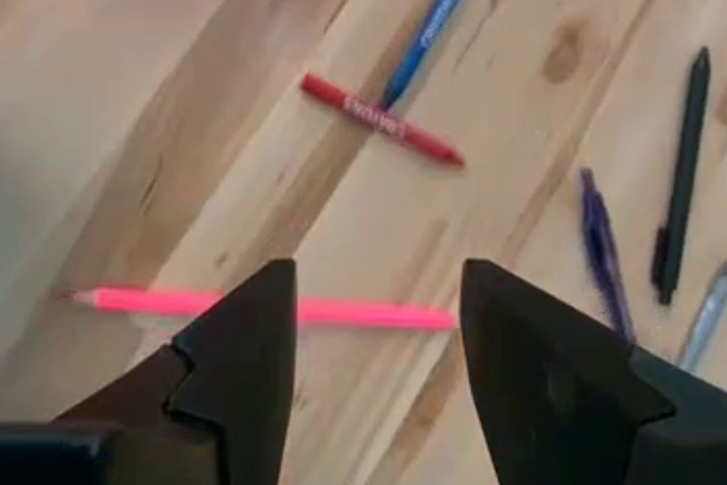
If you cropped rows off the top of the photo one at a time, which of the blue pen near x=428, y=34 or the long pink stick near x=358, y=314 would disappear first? The blue pen.
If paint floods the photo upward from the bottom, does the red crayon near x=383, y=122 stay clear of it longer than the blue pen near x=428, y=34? No.
